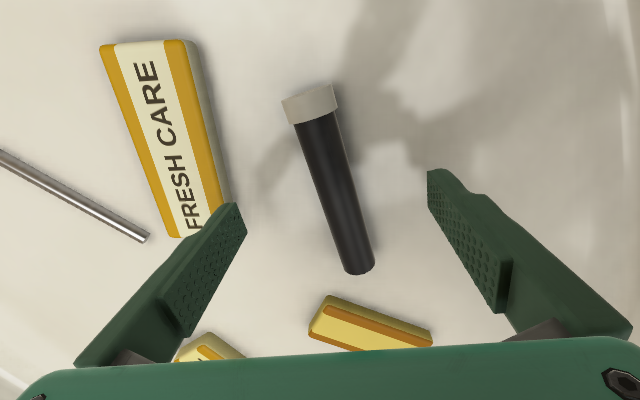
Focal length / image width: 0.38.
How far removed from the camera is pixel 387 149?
0.523ft

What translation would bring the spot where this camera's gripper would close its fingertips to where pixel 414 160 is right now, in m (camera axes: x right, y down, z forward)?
(0.053, -0.027, 0.015)

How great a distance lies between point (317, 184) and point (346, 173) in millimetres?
18

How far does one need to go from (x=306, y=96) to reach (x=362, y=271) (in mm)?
116

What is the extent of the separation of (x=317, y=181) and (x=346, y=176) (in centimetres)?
1.7

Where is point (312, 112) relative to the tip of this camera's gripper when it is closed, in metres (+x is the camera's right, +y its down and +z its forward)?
(-0.009, -0.046, -0.018)

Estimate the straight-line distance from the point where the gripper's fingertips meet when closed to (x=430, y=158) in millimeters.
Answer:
70

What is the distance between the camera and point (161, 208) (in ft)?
0.57

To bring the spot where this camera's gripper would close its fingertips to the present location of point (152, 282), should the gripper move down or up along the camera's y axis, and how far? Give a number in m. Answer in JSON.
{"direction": "down", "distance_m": 0.028}

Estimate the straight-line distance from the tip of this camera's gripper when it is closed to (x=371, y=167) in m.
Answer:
0.04

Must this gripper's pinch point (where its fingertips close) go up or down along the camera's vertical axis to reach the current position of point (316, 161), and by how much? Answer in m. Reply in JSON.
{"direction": "up", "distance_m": 0.024}

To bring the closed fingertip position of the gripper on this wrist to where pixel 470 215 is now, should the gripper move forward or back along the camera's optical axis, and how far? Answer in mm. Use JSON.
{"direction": "back", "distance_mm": 54}

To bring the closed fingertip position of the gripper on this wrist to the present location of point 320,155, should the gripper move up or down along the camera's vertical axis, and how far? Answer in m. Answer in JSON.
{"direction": "up", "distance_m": 0.027}

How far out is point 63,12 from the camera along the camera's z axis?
139mm

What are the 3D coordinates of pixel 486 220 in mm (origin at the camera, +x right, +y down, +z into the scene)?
(56, 7, 87)

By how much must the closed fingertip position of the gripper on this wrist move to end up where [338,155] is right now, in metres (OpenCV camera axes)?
(0.005, -0.027, -0.003)

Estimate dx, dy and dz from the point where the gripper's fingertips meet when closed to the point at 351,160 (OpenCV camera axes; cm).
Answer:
(1.5, -2.7, 1.8)

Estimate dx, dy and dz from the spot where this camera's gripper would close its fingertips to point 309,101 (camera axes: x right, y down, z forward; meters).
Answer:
(-0.010, -0.050, -0.020)

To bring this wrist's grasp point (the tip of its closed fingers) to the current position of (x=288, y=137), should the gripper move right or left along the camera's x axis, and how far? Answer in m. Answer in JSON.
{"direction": "left", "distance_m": 0.025}

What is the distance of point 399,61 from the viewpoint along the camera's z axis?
138 millimetres
